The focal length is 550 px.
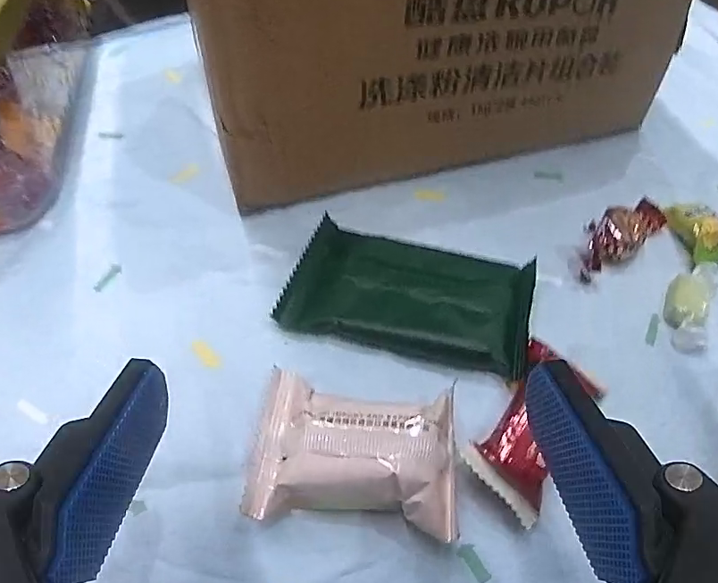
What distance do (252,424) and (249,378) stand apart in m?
0.018

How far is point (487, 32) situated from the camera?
0.629 ft

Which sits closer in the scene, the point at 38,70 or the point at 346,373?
the point at 346,373

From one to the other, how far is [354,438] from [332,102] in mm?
121

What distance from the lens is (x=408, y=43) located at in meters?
0.185

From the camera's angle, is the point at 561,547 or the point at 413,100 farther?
the point at 413,100

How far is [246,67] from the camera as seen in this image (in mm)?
172

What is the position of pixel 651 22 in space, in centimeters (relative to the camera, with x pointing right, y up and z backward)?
(14.2, 12.3, -21.2)

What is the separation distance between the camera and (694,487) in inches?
2.82

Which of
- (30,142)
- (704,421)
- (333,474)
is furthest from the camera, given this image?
(30,142)

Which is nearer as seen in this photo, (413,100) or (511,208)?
(413,100)

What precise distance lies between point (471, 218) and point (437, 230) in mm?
18

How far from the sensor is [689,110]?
29.9cm

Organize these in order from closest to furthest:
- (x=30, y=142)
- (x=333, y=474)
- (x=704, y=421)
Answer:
(x=333, y=474), (x=704, y=421), (x=30, y=142)

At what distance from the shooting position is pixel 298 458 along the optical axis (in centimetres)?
15.3

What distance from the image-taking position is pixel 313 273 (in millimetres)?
208

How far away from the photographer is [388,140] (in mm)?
223

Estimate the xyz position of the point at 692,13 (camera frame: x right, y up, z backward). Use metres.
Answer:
(0.309, 0.241, -0.386)

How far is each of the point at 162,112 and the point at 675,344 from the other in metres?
0.279

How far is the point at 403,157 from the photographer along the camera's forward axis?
0.236 m

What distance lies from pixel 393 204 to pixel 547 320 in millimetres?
85

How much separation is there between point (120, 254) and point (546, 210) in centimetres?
19.2

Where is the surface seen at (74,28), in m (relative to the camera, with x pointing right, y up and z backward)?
(-0.182, 0.162, -0.285)
